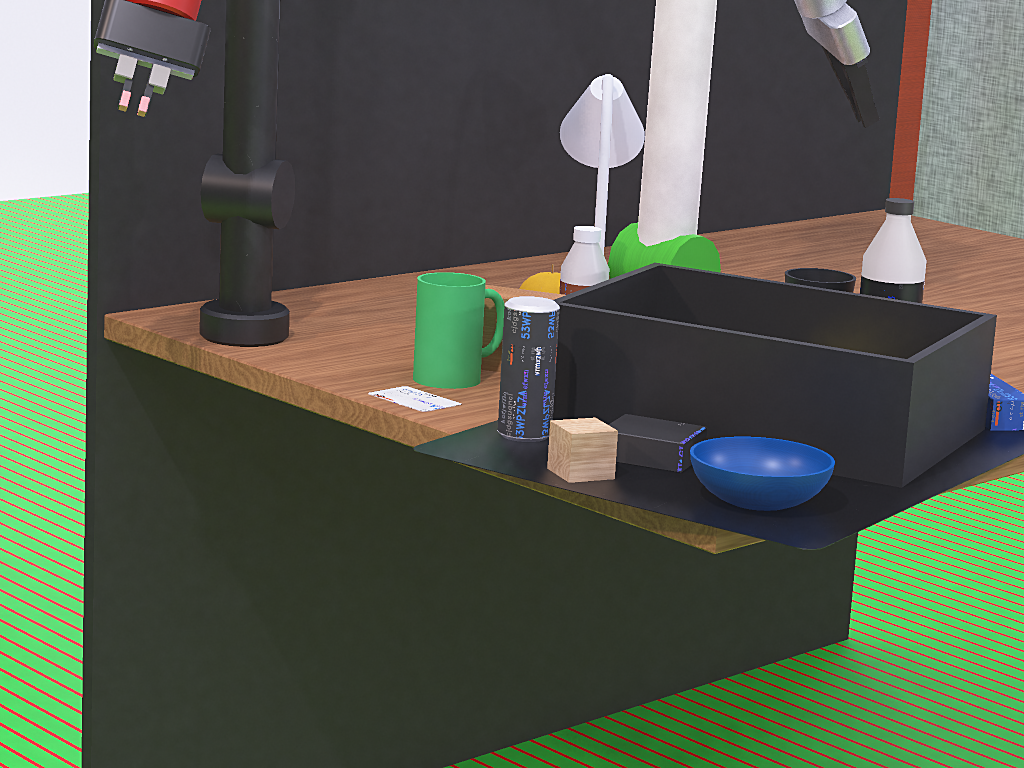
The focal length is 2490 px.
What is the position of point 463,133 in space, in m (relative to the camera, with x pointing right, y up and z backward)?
(-0.062, 0.318, -3.157)

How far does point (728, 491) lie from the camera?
219.9cm

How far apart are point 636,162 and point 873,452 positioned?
44.84 inches

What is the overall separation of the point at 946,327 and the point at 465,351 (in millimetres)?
494

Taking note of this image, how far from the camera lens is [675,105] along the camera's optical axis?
8.798 feet

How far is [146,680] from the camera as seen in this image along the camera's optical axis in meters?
2.992

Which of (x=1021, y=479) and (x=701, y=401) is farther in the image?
(x=1021, y=479)

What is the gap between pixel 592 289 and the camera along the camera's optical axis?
8.292 ft

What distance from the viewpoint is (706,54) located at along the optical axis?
2.680 meters

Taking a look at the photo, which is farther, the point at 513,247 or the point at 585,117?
the point at 513,247

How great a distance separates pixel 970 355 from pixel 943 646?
1.596 meters

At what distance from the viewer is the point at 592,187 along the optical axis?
334.2cm

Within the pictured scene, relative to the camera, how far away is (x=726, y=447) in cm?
229.5

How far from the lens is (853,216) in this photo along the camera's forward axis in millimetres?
3720

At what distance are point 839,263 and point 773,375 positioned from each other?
3.390 ft

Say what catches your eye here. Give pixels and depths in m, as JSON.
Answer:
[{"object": "mug", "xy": [452, 329], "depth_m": 2.573}, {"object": "can", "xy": [528, 368], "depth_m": 2.380}]

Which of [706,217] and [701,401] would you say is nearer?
[701,401]

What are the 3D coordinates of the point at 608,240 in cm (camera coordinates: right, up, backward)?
(13.1, 19.5, -338.6)
